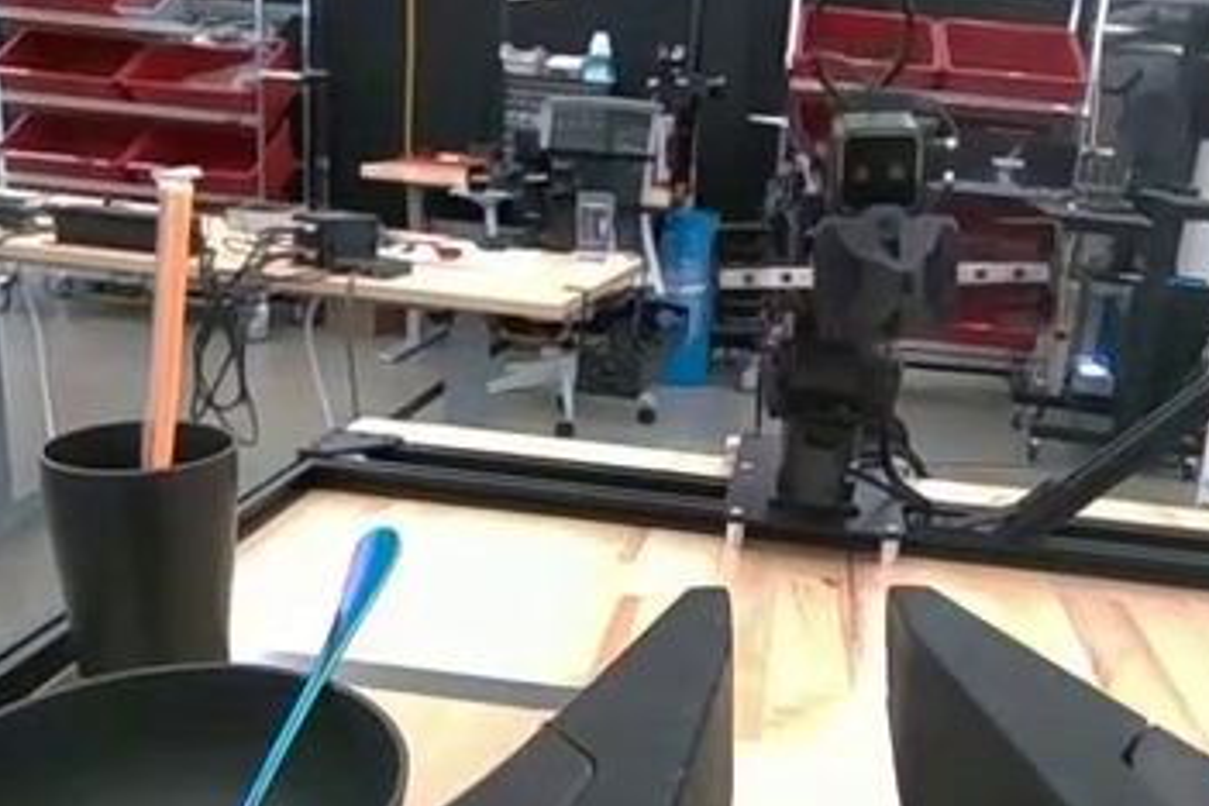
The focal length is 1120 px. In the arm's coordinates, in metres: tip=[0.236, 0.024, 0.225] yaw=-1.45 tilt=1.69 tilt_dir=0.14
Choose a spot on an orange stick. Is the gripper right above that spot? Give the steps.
Orange stick: at (163, 308)
Going straight down, the gripper lands: below the picture
Offset right in the picture ≈ -0.213 m
Offset up in the picture ≈ 0.302 m
Picture right, in the arm's axes = (cos(yaw), sin(yaw)) = (cos(-1.45), sin(-1.45)) = (0.121, -0.993)
Picture up, in the arm's axes = (-sin(yaw), cos(yaw)) = (0.993, 0.121)
Move = offset right · picture right + offset up · picture up = -0.213 · (0.121, -0.993) + 0.302 · (0.993, 0.121) = (0.274, 0.248) m
Target = tip + move = (0.236, 0.024) + (0.274, 0.248) = (0.510, 0.272) m
Length of the move = √(0.274² + 0.248²) = 0.370 m
Lined up (within 0.02 m)? 0.370 ≥ 0.02, so no
